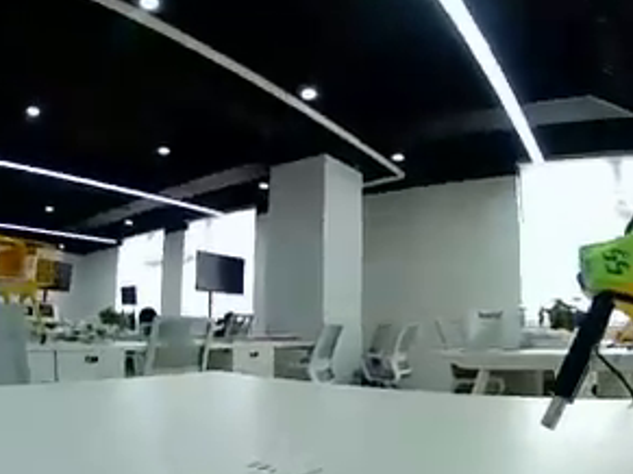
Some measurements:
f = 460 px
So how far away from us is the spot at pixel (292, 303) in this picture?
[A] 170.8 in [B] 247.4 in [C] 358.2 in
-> A
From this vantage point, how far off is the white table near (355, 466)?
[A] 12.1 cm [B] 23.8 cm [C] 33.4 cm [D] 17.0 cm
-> C
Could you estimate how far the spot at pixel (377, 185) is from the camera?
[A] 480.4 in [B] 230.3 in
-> B
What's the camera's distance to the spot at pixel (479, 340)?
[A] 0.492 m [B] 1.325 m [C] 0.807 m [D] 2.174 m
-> D
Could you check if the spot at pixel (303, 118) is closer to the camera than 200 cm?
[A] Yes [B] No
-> B
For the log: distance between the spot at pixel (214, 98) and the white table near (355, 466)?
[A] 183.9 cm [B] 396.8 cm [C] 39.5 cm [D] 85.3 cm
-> B
